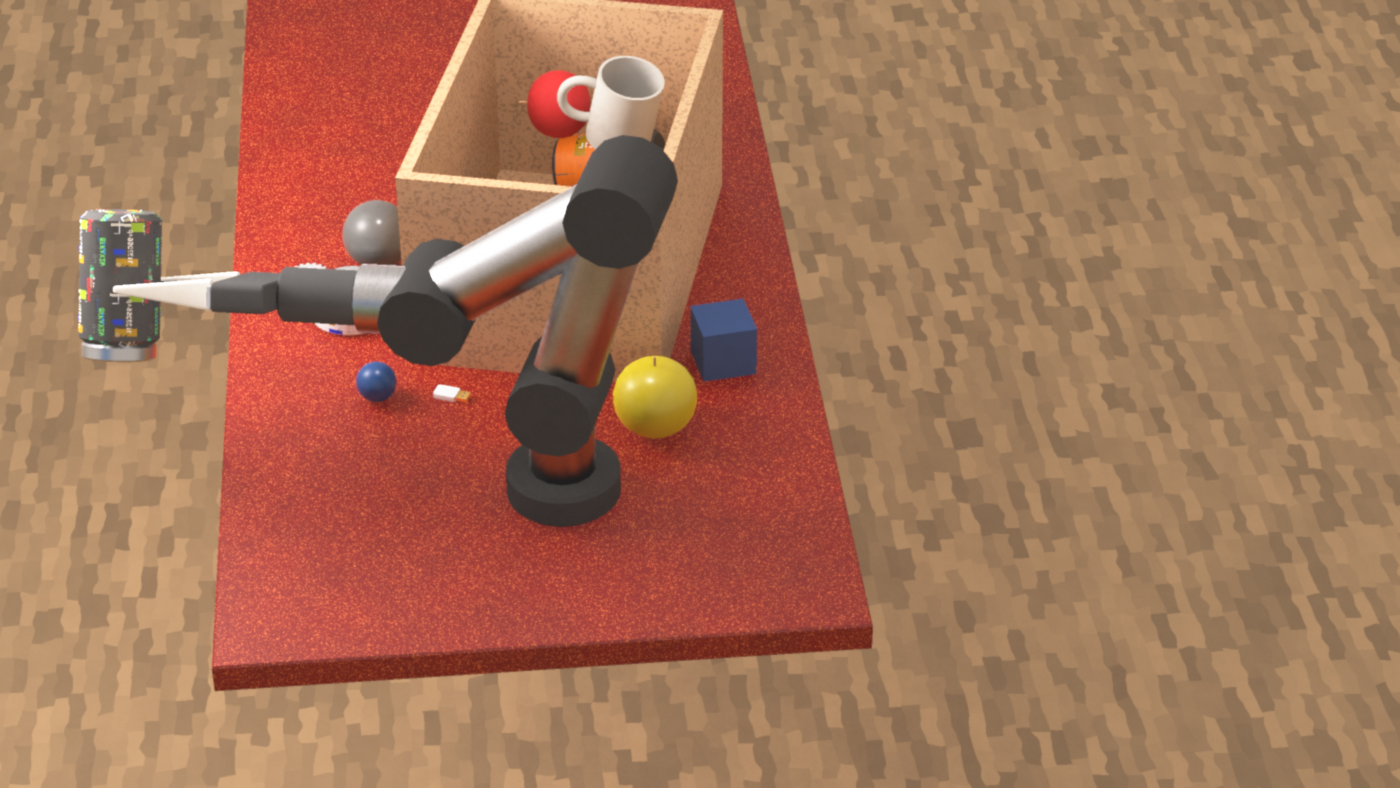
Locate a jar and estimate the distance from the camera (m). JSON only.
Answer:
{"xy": [113, 264], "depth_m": 2.717}

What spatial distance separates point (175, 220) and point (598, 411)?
210.0 cm

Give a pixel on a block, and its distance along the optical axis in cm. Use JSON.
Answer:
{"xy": [723, 340], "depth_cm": 290.9}

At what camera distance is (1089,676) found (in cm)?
377.5

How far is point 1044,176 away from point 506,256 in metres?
2.259

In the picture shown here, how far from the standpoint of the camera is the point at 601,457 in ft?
9.109

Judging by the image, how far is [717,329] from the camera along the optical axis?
2.910 m

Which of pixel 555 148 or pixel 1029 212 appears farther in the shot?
pixel 1029 212

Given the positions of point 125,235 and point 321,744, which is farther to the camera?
point 321,744

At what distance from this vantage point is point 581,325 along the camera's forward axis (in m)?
2.625

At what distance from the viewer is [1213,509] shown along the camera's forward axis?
405.2cm

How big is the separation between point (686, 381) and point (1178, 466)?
58.18 inches

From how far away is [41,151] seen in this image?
15.758ft

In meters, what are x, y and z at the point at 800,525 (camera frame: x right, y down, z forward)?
(0.095, 0.124, 2.750)

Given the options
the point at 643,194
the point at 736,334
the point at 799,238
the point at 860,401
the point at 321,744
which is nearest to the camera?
the point at 643,194

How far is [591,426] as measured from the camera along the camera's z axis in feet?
8.774

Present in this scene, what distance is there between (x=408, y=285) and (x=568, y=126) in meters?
0.451

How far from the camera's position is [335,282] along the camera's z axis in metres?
2.710

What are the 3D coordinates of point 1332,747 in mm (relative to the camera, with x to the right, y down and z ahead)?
(794, 444, 3669)
